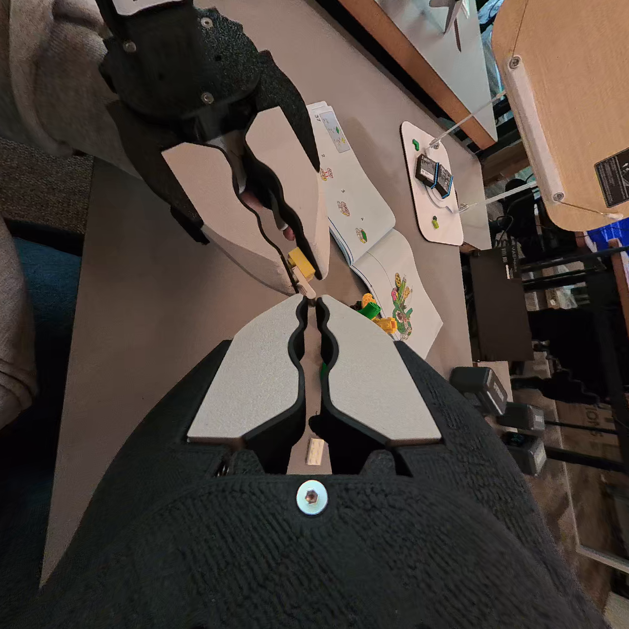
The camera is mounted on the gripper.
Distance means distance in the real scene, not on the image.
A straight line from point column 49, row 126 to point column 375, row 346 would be 0.252 m long.
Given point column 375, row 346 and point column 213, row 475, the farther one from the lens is point column 375, row 346.
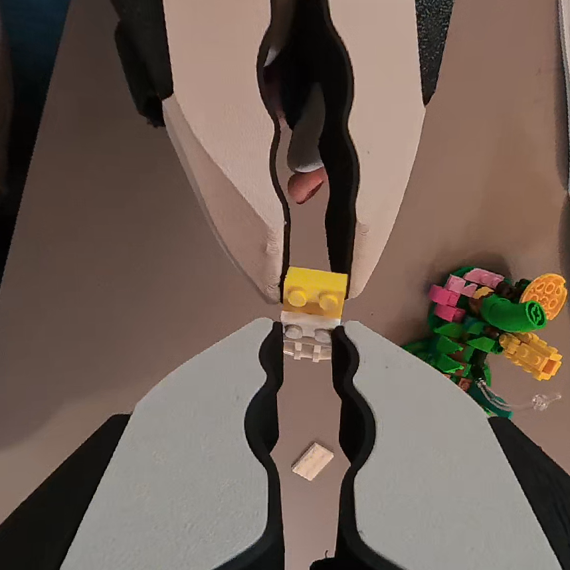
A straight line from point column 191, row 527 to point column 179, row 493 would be 0.007 m long.
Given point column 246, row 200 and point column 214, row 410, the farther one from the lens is point column 246, row 200.
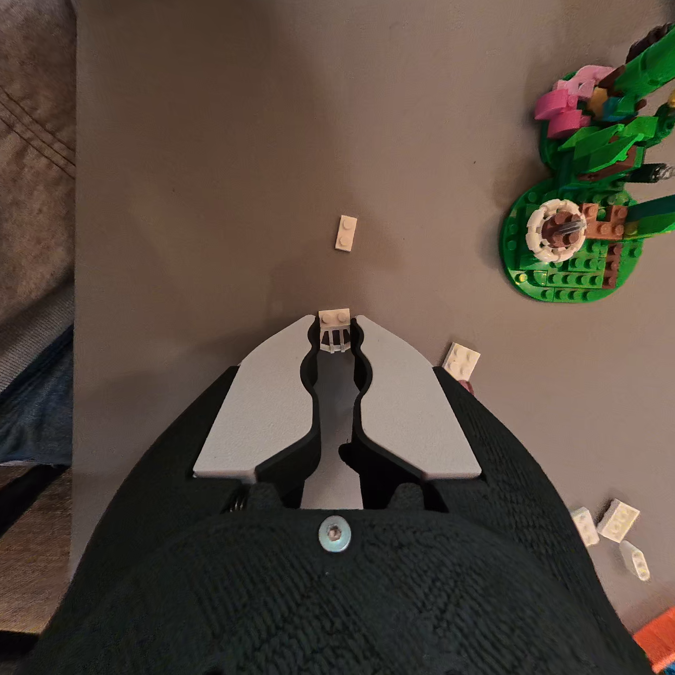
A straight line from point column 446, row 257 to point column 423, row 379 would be 0.087 m long.
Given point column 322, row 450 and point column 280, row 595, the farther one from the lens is point column 322, row 450.
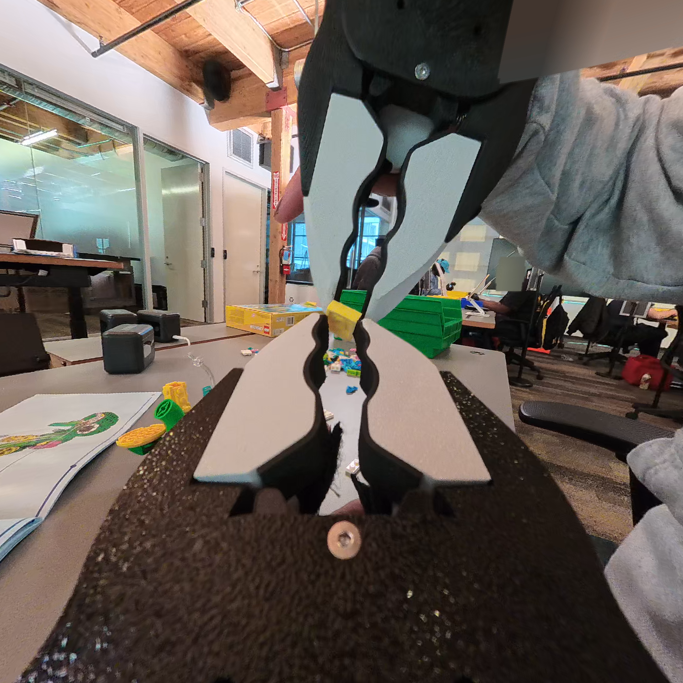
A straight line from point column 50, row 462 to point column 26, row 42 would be 4.391 m long.
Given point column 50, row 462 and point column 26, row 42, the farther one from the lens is point column 26, row 42.
